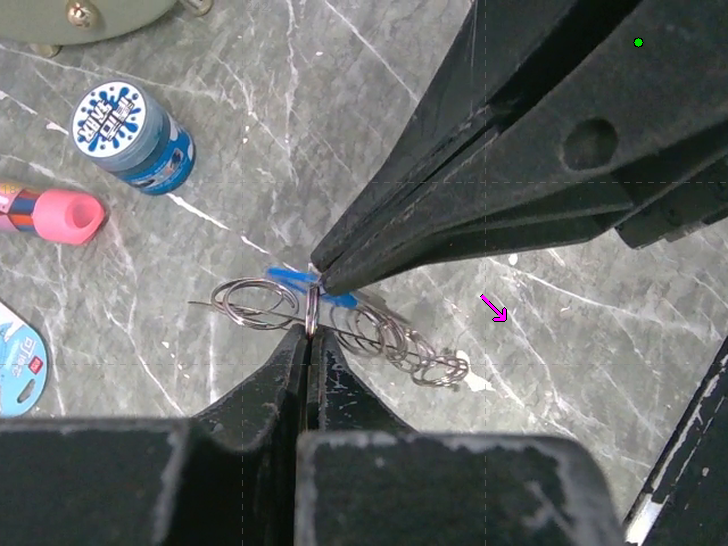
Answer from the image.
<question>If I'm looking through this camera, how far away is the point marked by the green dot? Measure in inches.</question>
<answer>2.8 in</answer>
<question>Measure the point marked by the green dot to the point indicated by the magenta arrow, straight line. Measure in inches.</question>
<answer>10.9 in</answer>
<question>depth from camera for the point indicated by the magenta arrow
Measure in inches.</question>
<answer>13.2 in</answer>
